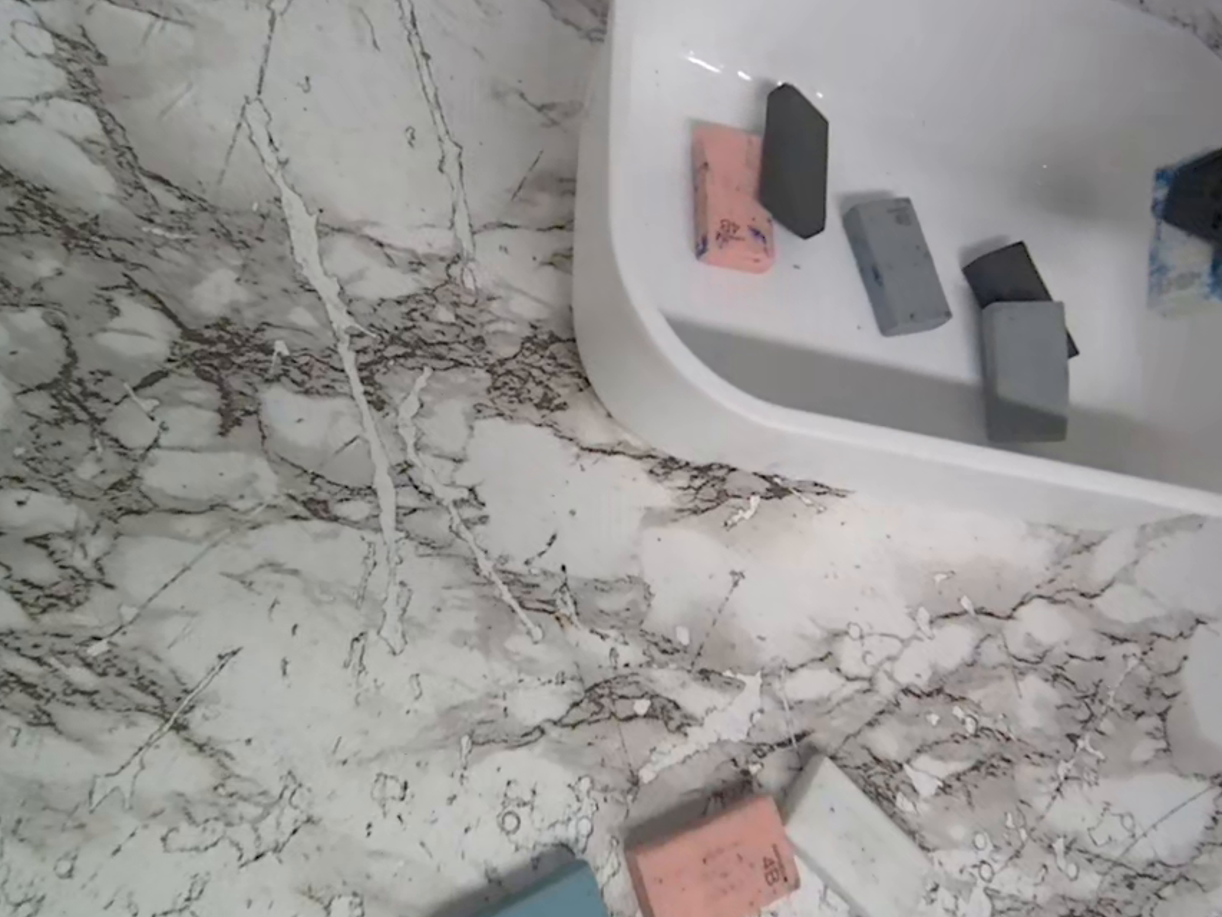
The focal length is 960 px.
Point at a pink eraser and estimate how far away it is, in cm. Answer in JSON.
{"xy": [707, 876], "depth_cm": 25.0}
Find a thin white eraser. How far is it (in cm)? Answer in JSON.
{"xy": [851, 840], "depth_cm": 26.6}
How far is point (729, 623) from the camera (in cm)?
28.1
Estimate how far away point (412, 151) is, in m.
0.290
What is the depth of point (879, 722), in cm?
28.8
